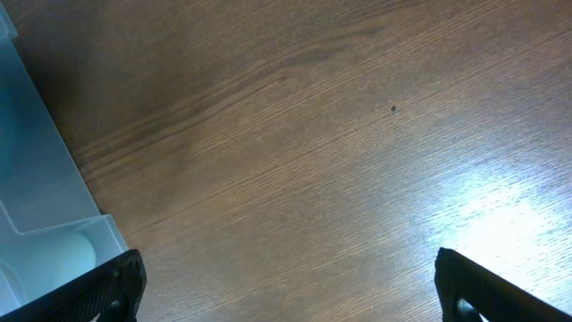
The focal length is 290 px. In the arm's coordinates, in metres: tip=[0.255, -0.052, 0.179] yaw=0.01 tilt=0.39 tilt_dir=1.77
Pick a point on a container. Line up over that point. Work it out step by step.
Container: at (60, 240)
Spot straight below the gripper: (298, 186)
Offset right in the picture: about -0.213 m
Offset up in the picture: about -0.047 m
Picture right, in the arm's axes = (cos(yaw), sin(yaw)) = (cos(0.01), sin(0.01)) = (1.000, 0.010)
Picture up, in the arm's axes = (-sin(yaw), cos(yaw)) = (-0.010, 1.000)
Move = offset right * picture right + offset up * picture up = -0.213 * (1.000, 0.010) + (-0.047) * (-0.010, 1.000) = (-0.213, -0.049) m
Goal = tip + move = (0.255, -0.052) + (-0.213, -0.049) = (0.042, -0.101) m
Distance to move = sqrt((-0.213)^2 + (-0.049)^2) = 0.219 m
Already lined up (within 0.02 m)? 0.219 >= 0.02, so no
